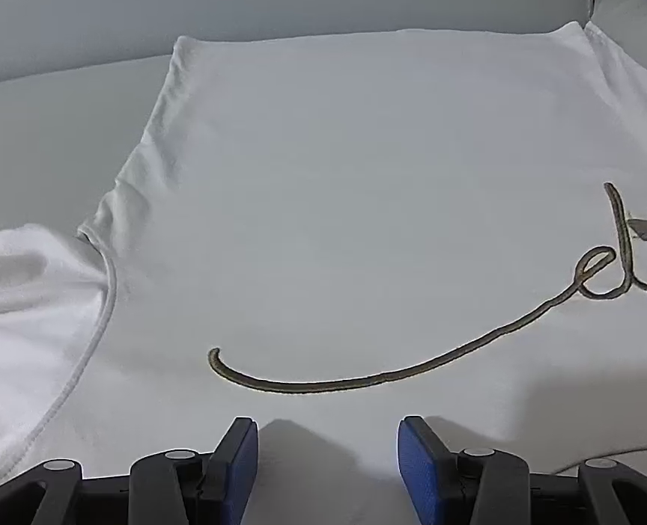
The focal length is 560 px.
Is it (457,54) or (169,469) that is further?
(457,54)

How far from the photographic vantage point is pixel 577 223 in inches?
10.87

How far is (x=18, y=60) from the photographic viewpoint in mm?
574

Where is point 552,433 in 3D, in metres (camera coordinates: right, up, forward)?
(0.077, -0.057, 0.170)

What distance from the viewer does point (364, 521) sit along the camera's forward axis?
14.8 cm

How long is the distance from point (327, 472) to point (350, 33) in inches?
18.72

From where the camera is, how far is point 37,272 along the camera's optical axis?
0.796 feet

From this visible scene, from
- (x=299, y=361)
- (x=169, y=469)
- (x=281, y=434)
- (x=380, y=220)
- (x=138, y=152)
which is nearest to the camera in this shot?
(x=169, y=469)

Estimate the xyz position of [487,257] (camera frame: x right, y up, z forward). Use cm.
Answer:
(7.7, 0.3, 25.6)

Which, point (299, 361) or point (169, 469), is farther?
point (299, 361)

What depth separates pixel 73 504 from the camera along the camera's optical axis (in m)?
0.079

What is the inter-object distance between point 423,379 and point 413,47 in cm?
39.4

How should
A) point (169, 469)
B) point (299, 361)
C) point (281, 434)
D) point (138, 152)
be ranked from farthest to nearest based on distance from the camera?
point (138, 152)
point (299, 361)
point (281, 434)
point (169, 469)

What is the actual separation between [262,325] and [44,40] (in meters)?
0.546

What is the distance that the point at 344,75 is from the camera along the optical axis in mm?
448

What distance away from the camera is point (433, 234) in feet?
0.895

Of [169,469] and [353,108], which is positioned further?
[353,108]

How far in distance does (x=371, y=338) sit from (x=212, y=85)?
31.2 centimetres

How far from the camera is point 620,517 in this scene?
0.070 m

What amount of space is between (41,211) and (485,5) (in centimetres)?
47.6

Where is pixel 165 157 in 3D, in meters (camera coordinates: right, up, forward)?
(-0.104, 0.070, 0.354)

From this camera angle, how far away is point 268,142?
36.2 cm

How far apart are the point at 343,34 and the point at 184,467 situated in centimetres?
53.6
